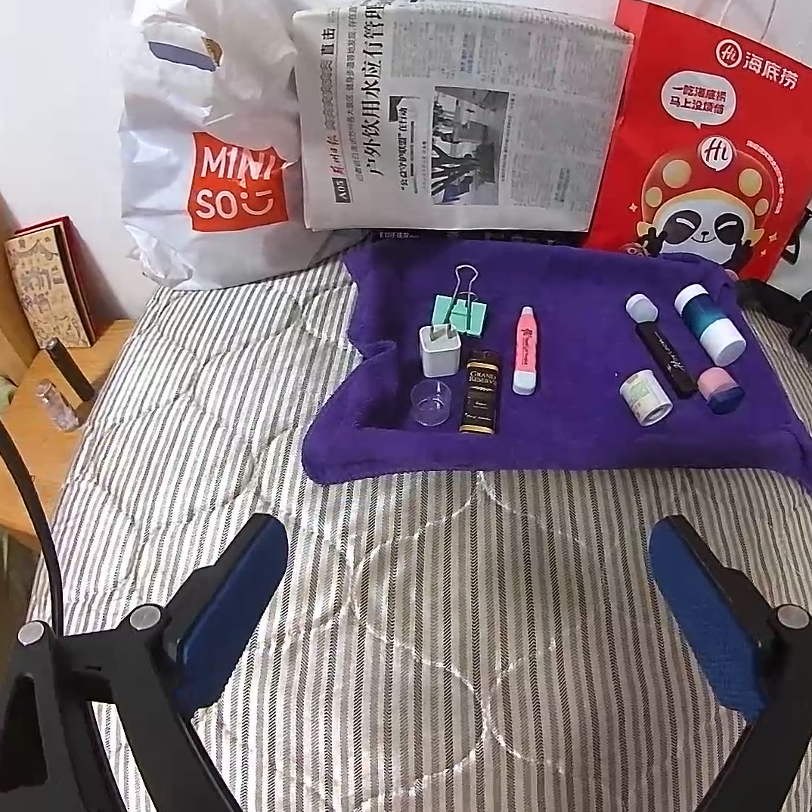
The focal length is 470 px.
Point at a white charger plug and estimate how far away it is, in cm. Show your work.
Location: (439, 351)
Edge pixels: (440, 324), (440, 377)
Apparent span = 377 - 324 = 53 px
Physical span ≈ 3.8 cm
Depth = focal length * physical span / apparent span = 470 * 3.8 / 53 = 33.7 cm
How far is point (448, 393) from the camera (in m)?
0.334
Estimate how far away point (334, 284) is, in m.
0.409
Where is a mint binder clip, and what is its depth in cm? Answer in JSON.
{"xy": [463, 313], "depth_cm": 36.7}
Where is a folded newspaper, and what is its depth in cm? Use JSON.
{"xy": [462, 114], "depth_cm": 33.3}
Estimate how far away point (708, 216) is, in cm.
38.5
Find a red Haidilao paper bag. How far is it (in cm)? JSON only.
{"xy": [719, 144], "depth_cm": 33.5}
